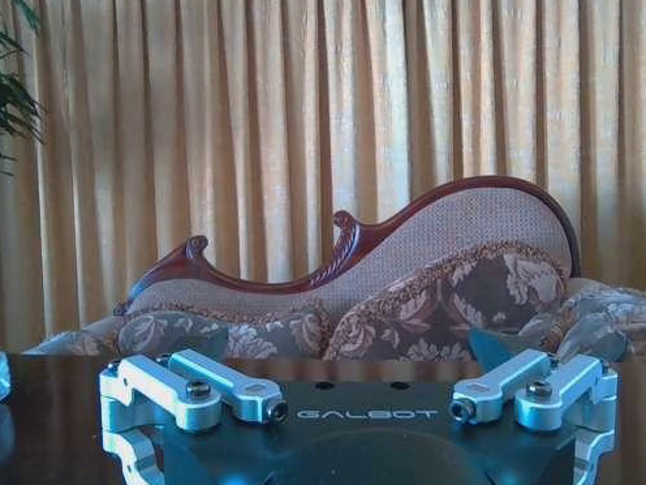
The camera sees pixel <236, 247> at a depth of 248.8 cm.
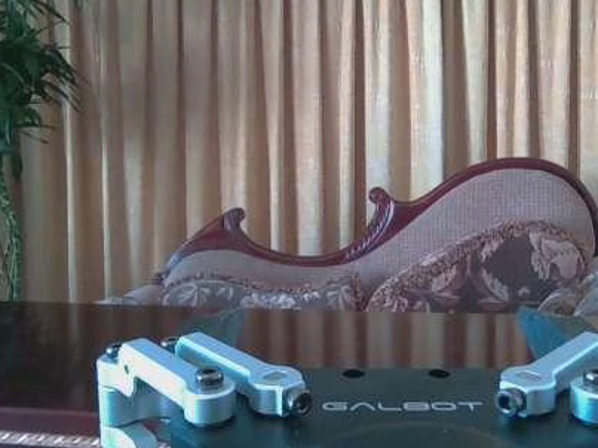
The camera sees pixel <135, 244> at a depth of 301.8 cm.
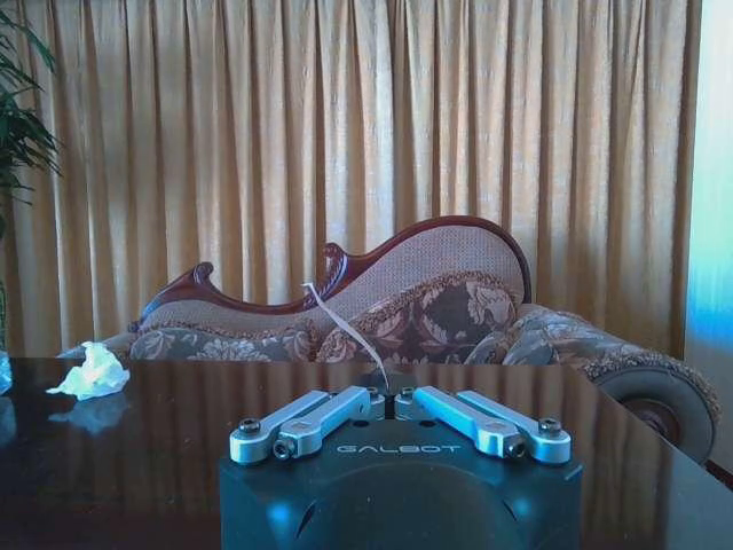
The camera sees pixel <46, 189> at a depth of 247.3 cm.
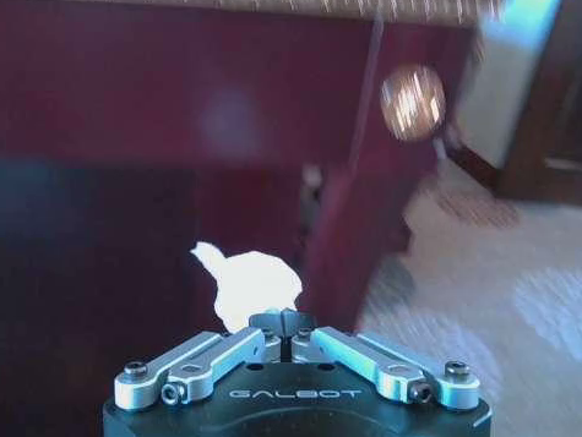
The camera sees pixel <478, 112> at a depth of 203.6 cm.
